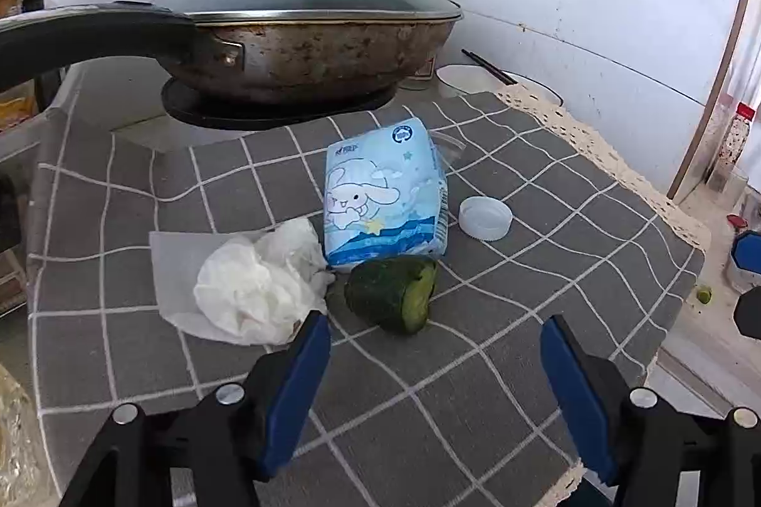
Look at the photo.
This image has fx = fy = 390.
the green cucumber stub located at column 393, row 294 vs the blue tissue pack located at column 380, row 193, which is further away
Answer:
Measured from the camera, the farther of the green cucumber stub located at column 393, row 294 and the blue tissue pack located at column 380, row 193 is the blue tissue pack.
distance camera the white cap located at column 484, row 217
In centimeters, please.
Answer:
Measured from the camera, the white cap located at column 484, row 217 is 22 centimeters away.
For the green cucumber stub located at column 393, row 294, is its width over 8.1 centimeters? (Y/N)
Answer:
N
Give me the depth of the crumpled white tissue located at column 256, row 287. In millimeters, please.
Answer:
The crumpled white tissue located at column 256, row 287 lies at roughly 140 millimeters from the camera.
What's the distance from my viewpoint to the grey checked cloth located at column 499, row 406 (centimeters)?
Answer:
The grey checked cloth located at column 499, row 406 lies at roughly 13 centimeters from the camera.
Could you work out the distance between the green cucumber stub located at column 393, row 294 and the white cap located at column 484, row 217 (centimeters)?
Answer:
The Euclidean distance from the green cucumber stub located at column 393, row 294 to the white cap located at column 484, row 217 measures 10 centimeters.
